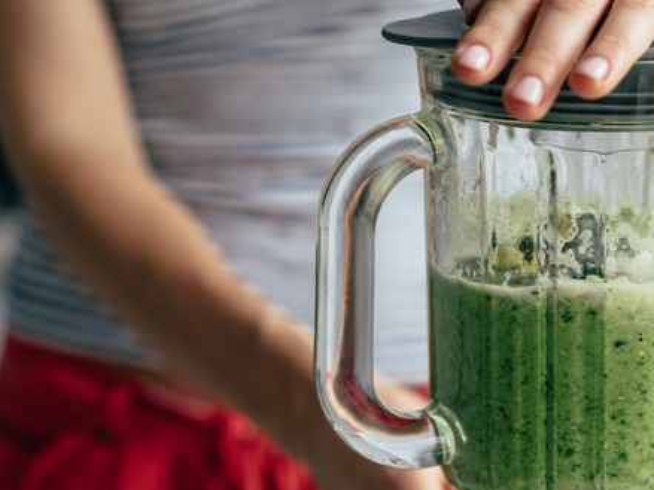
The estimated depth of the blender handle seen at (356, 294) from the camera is 75.3 centimetres.
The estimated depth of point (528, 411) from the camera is 72.4 centimetres.
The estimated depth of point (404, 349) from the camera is 108.3 centimetres.
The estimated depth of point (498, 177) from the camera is 72.0 centimetres.
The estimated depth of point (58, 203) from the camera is 101.3 centimetres.
